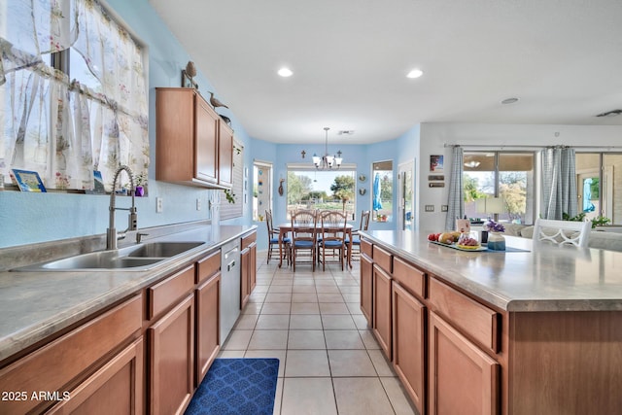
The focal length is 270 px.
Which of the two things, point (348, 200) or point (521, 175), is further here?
point (348, 200)

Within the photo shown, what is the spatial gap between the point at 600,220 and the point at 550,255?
5.25m

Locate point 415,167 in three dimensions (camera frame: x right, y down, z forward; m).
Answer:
(1.98, -0.76, 5.20)

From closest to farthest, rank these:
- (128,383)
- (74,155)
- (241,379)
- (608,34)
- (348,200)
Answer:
1. (128,383)
2. (74,155)
3. (241,379)
4. (608,34)
5. (348,200)

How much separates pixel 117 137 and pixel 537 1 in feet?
9.93

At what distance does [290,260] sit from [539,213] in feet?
15.4

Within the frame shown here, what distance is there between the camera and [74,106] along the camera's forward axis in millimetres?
1298

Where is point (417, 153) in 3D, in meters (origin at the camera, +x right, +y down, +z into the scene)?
(1.99, -1.02, 5.12)

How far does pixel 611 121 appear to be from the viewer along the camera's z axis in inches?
188

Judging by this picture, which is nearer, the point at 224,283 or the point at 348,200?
the point at 224,283

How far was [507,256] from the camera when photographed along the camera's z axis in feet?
4.40

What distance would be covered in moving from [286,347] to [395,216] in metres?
4.77

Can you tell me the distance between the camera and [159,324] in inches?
41.8

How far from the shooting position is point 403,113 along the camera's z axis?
446 cm

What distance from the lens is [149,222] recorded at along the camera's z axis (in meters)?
1.98

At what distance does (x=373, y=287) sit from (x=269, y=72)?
8.31ft

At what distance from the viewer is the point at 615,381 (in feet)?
2.48

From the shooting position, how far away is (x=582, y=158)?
5219 mm

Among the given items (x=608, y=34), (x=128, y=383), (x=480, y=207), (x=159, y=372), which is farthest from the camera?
(x=480, y=207)

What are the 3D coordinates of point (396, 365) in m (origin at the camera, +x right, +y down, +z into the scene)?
(0.52, 0.96, 1.66)

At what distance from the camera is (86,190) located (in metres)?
1.38

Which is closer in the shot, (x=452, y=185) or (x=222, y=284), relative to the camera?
(x=222, y=284)

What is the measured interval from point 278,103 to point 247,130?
175 centimetres
